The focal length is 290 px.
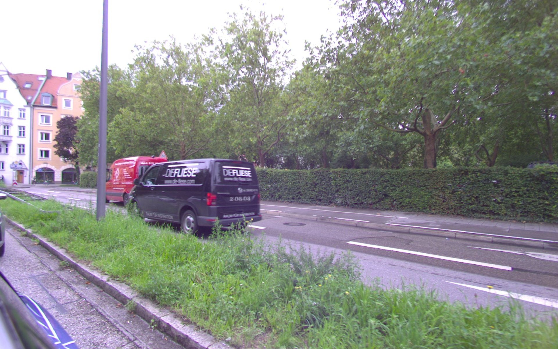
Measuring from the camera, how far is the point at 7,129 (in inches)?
2288

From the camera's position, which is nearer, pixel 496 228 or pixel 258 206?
pixel 258 206

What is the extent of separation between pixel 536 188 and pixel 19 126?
7865 cm

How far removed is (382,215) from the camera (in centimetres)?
1135

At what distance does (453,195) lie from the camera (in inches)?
436

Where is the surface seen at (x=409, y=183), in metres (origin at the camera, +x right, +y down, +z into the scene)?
(5.64, 0.41, 12.09)

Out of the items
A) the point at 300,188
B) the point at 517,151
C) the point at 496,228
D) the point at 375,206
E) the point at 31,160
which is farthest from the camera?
the point at 31,160

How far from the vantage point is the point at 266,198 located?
22.4 feet

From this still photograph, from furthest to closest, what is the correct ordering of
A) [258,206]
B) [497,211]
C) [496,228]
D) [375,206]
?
[375,206] > [497,211] > [496,228] > [258,206]

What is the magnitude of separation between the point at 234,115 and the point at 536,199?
19220mm

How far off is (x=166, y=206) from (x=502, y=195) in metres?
11.3

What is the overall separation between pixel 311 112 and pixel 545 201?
989cm

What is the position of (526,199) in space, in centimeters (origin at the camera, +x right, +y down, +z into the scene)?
(850, 83, 978)

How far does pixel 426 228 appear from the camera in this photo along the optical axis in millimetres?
8695

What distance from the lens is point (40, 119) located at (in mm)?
60008

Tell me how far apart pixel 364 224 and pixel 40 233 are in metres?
8.99

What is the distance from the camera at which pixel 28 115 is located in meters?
59.3

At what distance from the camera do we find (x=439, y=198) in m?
11.4

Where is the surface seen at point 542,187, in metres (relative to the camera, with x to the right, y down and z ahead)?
(8.77, 0.43, 9.49)

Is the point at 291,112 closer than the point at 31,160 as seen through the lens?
Yes

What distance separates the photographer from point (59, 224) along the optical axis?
707 cm

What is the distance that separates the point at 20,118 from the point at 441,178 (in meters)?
75.9
